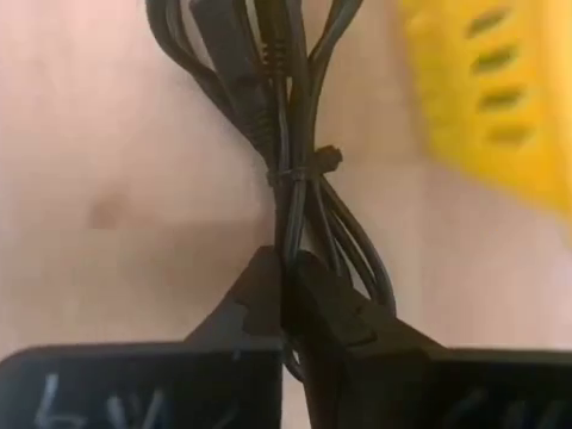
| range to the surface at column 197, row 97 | 8.9 cm. |
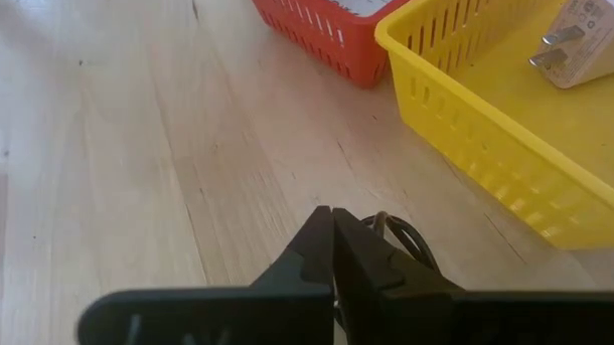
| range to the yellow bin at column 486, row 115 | 10.2 cm. |
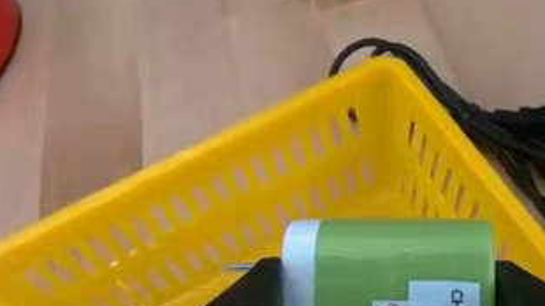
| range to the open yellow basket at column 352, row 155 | 19.3 cm. |
